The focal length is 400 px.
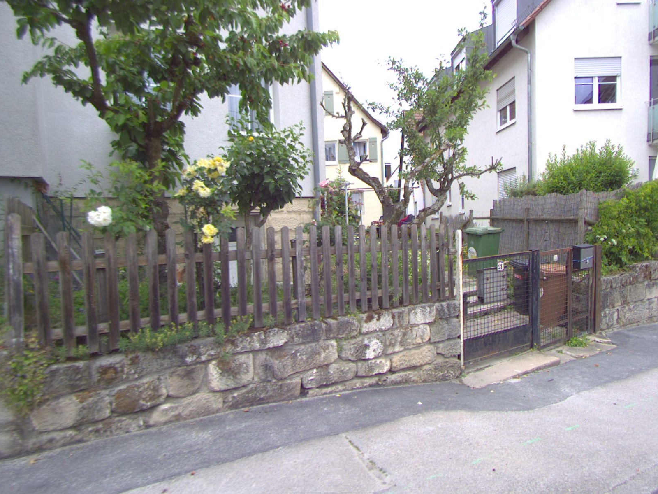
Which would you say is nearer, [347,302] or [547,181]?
[347,302]

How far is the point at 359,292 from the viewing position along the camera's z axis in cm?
389

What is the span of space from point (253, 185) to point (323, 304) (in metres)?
1.89

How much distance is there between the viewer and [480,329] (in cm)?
611

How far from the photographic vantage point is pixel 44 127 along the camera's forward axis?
515cm

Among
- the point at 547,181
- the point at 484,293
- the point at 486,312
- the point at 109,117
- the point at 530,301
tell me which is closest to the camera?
the point at 109,117

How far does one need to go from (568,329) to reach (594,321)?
1.35 ft

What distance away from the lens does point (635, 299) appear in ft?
22.8

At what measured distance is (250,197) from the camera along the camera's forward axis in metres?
5.03

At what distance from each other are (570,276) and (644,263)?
1904 millimetres

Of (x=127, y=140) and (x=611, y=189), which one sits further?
(x=611, y=189)

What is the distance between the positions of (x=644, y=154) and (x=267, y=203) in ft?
40.7

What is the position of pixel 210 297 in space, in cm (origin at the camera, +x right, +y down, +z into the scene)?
(-102, 42, 348)

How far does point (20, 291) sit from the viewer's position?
9.47 ft

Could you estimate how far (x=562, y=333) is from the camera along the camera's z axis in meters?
5.75

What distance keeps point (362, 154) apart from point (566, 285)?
133 inches

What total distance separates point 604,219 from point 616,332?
177cm

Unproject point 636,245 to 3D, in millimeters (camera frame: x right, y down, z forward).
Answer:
(5588, -30, 7284)

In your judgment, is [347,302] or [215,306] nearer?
[215,306]

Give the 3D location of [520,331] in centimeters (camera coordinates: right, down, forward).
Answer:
(244, 103, 513)

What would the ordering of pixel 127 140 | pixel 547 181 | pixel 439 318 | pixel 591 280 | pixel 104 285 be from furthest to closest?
1. pixel 547 181
2. pixel 591 280
3. pixel 439 318
4. pixel 127 140
5. pixel 104 285

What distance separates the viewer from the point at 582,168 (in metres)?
7.65

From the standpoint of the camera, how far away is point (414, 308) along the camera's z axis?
165 inches
